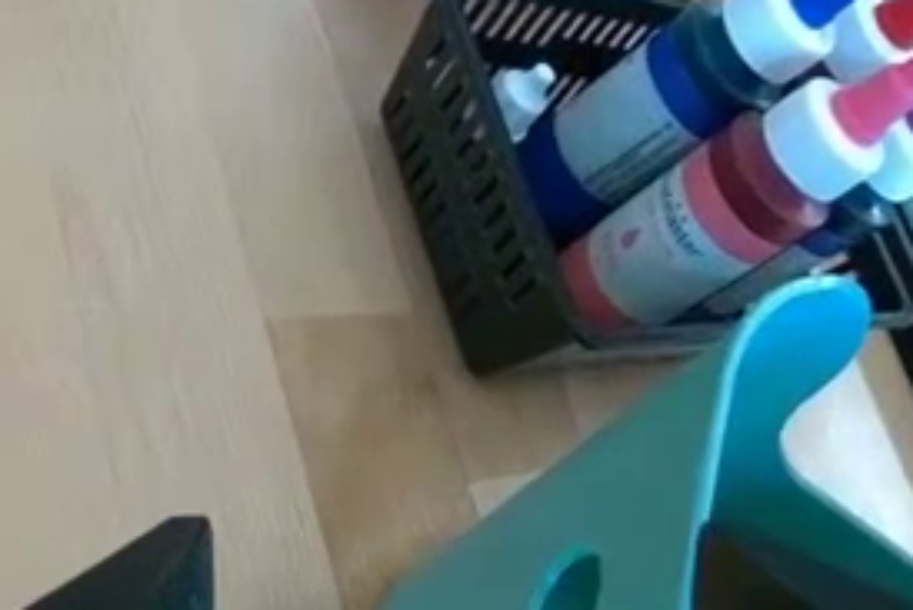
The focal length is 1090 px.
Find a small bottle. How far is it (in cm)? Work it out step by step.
Position in the image: (744, 41)
Edge pixels: (676, 20), (738, 111)
Span in pixels = sqrt((738 - 676)^2 + (111 - 20)^2) = 110 px
Physical span ≈ 3.0 cm
Depth = focal length * physical span / span in pixels = 1090 * 3.0 / 110 = 29.7 cm
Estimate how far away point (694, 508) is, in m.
0.143
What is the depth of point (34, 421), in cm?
22.4
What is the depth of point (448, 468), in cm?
28.0
